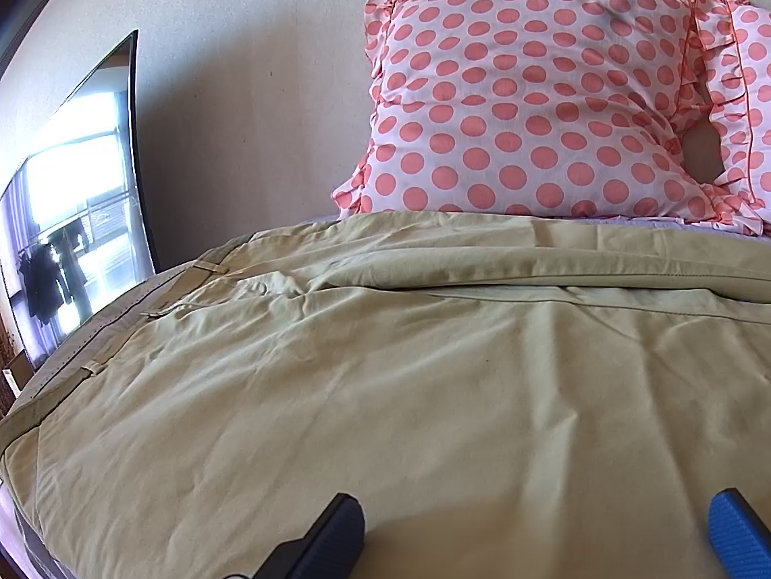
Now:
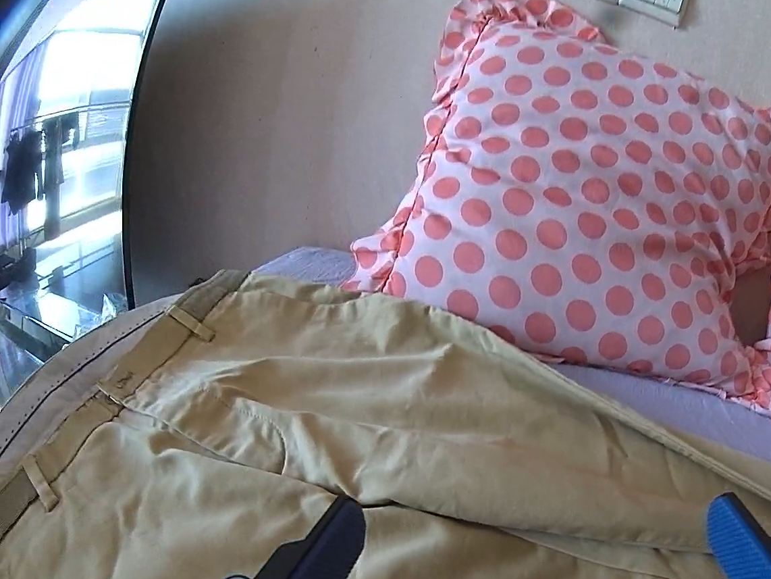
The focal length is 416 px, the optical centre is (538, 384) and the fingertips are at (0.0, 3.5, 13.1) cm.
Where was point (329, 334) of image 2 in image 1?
[315, 245]
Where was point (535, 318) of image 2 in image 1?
[475, 190]
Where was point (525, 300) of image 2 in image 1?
[463, 179]
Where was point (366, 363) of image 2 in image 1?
[337, 246]
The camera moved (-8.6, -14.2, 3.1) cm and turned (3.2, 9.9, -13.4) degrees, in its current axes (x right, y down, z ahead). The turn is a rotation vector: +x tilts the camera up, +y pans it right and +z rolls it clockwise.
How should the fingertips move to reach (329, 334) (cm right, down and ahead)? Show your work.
In image 1: (315, 245)
Lens distortion: too large to triangulate
Estimated depth ≈ 30.8 cm
Right of the camera ≈ -17.2 cm
Down from the camera ≈ -4.1 cm
Offset = (right, down, depth) - fingertips = (-17.2, -4.1, 30.8) - (0.0, 3.5, 13.1) = (-17.2, -7.6, 17.7) cm
Between the fingers? no
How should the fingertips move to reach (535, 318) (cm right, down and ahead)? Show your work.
In image 1: (475, 190)
Lens distortion: too large to triangulate
Estimated depth ≈ 36.8 cm
Right of the camera = (x - centre x) × depth / focal length = (535 - 538) × 36.8 / 416 = -0.3 cm
Down from the camera = (y - centre y) × depth / focal length = (318 - 384) × 36.8 / 416 = -5.8 cm
Offset = (right, down, depth) - fingertips = (-0.3, -5.8, 36.8) - (0.0, 3.5, 13.1) = (-0.3, -9.3, 23.7) cm
Between the fingers? no
